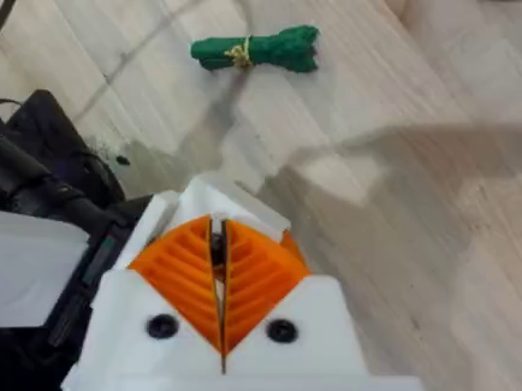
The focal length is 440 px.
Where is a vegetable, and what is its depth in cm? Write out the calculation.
Pixel: (256, 51)
Edges: (189, 49), (315, 49)
Span in the image = 315 - 189 = 126 px
Real span: about 10.1 cm
Distance = focal length * real span / span in the image = 440 * 10.1 / 126 = 35.3 cm
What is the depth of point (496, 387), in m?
0.348
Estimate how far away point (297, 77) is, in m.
0.363
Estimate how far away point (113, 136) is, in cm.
43.2
